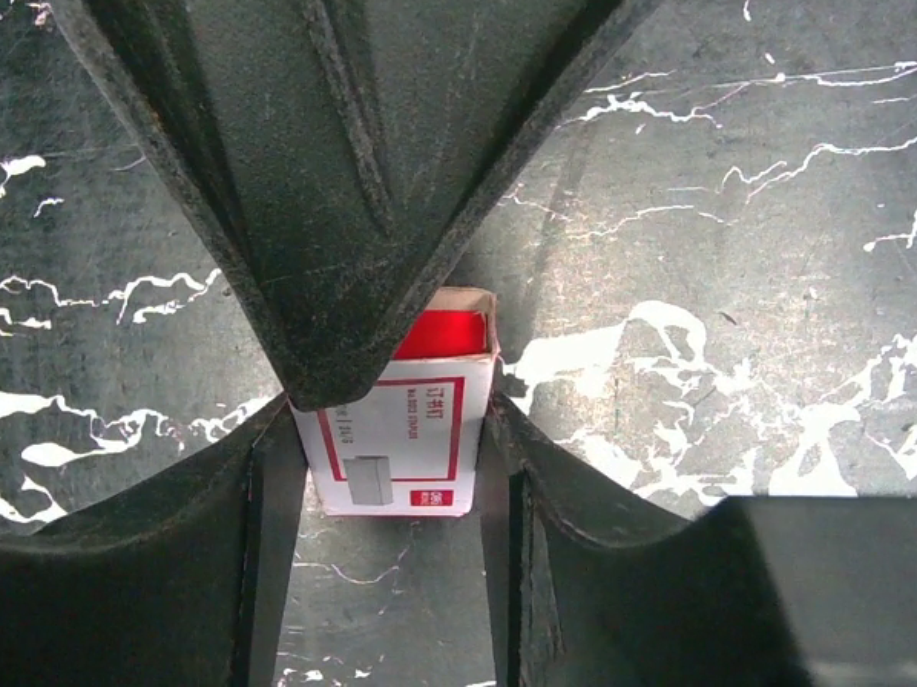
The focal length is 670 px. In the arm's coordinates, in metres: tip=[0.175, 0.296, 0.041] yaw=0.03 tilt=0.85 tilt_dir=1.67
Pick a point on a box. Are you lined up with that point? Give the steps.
Box: pixel (388, 445)
Where the gripper would land if lowered straight down: (389, 404)
Gap right in the image: about 0.002 m
Gap up in the image: about -0.006 m
Image right, in the arm's axes = (cos(yaw), sin(yaw)) = (cos(0.03), sin(0.03)) = (1.000, 0.030)
Image up, in the arm's axes = (-sin(yaw), cos(yaw)) = (-0.030, 1.000)
Move = gap right * image right + gap up * image up = 0.002 * (1.000, 0.030) + (-0.006) * (-0.030, 1.000) = (0.002, -0.006) m
Goal = tip + move = (0.175, 0.296) + (0.002, -0.006) = (0.177, 0.290) m
Length of the move = sqrt(0.002^2 + (-0.006)^2) = 0.006 m
Lined up (within 0.02 m)? 0.006 < 0.02, so yes
